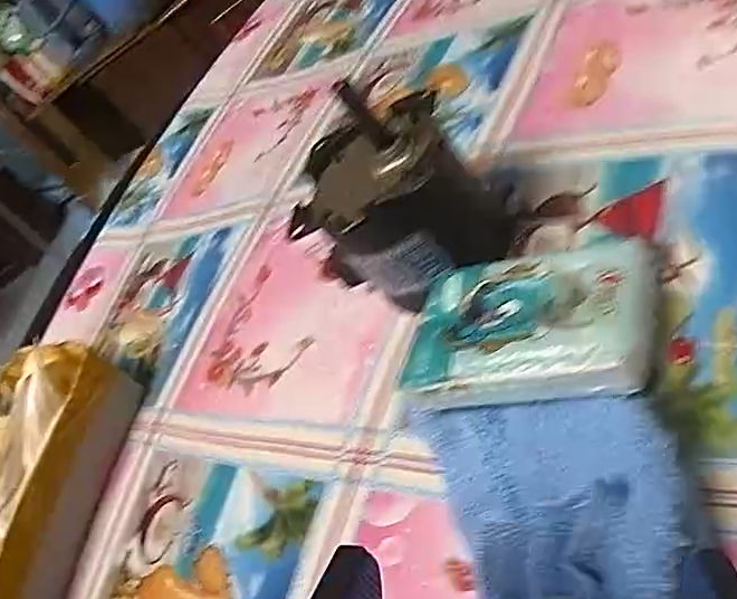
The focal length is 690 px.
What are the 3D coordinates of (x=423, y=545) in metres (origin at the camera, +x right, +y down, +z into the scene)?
(0.016, 0.076, 0.205)

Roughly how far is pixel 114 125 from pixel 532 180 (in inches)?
80.97

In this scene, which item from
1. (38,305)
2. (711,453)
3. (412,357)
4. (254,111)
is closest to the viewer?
(711,453)

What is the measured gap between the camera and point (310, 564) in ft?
0.75

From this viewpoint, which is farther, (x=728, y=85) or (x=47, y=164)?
(x=47, y=164)

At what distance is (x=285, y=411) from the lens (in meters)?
0.28

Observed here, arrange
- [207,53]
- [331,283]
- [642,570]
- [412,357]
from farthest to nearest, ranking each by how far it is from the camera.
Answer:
[207,53] > [331,283] > [412,357] > [642,570]

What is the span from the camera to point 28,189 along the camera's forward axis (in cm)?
360.0

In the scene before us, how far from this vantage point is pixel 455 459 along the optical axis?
7.94 inches

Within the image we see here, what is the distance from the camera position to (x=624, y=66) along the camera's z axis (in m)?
0.29

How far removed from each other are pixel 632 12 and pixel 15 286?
3.88 meters

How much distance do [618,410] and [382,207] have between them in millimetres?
107

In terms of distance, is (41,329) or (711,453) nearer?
(711,453)

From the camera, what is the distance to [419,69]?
0.41 metres

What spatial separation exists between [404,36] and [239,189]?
15.2 centimetres

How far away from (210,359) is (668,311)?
0.23 m

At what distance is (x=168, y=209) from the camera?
0.51m

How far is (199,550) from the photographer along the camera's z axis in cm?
26.9

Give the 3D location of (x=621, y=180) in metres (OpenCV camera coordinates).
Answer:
(0.095, -0.047, 0.249)

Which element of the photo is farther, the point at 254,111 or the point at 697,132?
the point at 254,111

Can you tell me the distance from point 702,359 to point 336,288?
0.17m

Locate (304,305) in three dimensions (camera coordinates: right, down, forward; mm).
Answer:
(-30, 3, 321)

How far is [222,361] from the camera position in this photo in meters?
0.34
